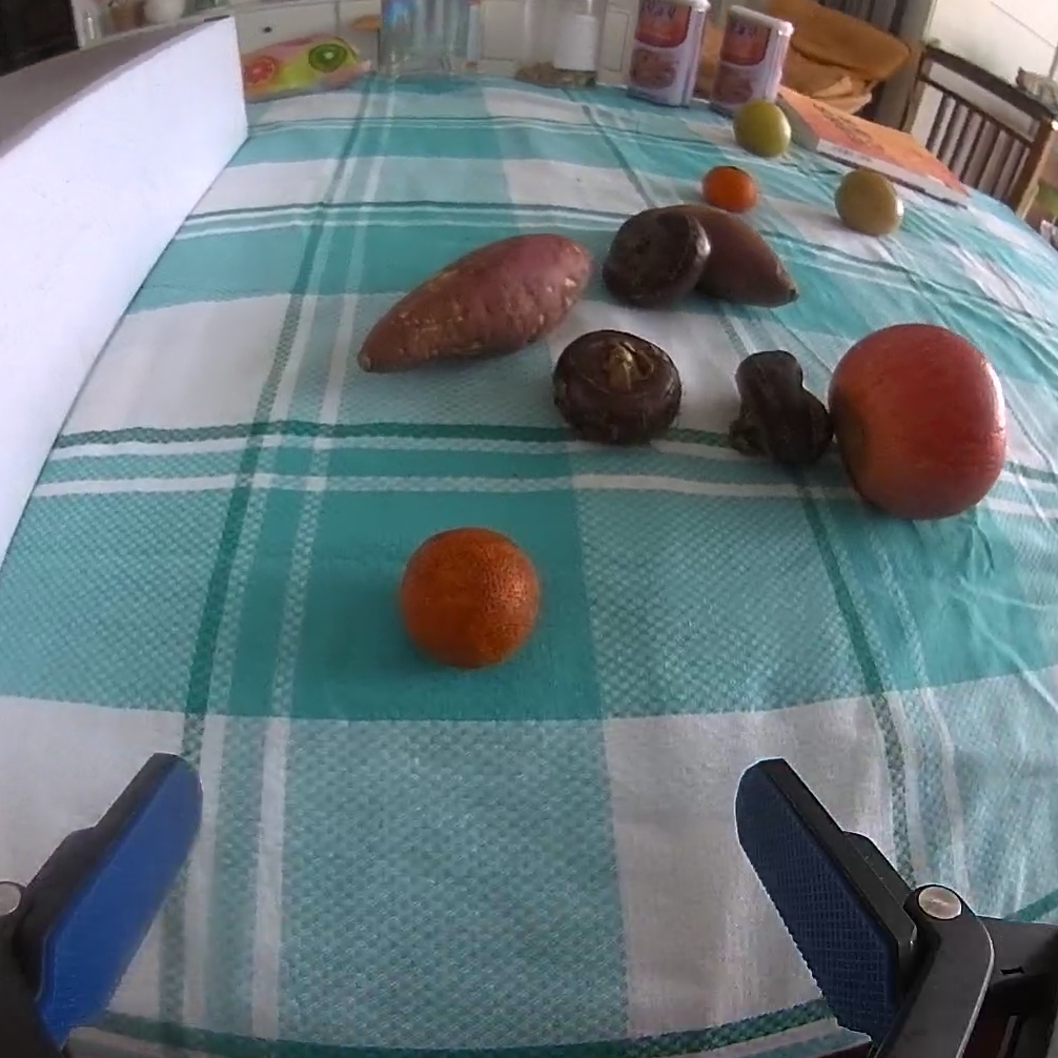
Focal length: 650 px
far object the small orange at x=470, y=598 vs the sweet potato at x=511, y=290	The sweet potato.
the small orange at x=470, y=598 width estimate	32 millimetres.
